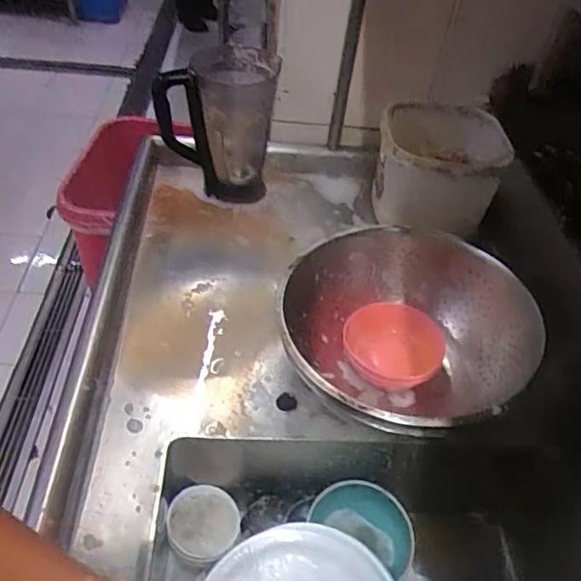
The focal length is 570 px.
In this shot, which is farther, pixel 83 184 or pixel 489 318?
pixel 83 184

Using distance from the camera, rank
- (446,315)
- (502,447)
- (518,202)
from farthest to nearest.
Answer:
(518,202) → (446,315) → (502,447)

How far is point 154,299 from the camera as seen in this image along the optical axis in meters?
0.904

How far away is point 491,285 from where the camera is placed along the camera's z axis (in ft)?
2.604

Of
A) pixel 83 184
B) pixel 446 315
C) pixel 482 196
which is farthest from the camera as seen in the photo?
pixel 83 184

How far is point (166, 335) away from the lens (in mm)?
846

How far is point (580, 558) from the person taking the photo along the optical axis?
759mm

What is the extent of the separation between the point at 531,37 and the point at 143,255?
2.705 feet

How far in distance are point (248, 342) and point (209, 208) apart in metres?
0.328

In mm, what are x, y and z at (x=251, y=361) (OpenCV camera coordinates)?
(-55, 102, 821)

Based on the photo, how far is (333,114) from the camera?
1.134m

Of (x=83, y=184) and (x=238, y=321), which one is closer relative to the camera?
(x=238, y=321)

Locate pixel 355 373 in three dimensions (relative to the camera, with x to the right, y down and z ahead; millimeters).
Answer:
(90, 115, 796)

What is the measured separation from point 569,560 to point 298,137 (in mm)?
845

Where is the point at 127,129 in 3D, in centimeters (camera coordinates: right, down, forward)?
(-42.5, -42.0, 149.6)

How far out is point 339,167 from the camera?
3.717ft

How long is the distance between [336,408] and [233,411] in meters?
0.136

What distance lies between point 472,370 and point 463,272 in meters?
0.138

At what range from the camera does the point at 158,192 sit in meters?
1.062

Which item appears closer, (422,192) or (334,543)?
(334,543)

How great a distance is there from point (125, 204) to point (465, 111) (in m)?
0.652

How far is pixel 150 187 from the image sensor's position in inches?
40.95

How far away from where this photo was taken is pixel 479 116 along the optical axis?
104.0 cm
